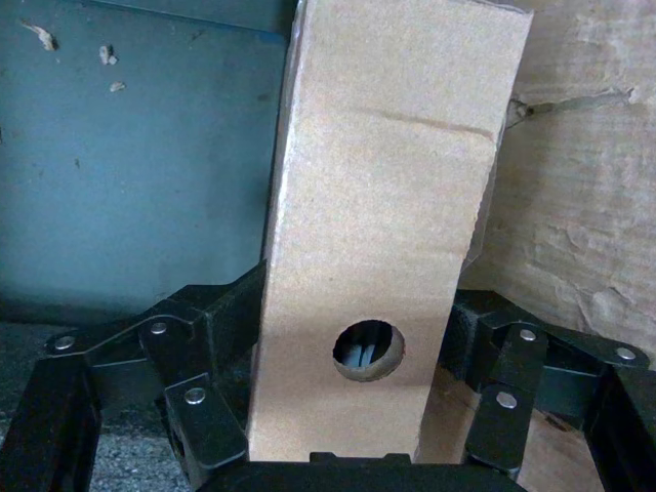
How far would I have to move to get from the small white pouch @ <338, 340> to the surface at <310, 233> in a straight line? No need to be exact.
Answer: I can't find the small white pouch in this picture.
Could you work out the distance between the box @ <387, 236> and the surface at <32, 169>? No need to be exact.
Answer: I get 23 centimetres.
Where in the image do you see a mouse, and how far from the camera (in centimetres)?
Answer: This photo doesn't show any mouse.
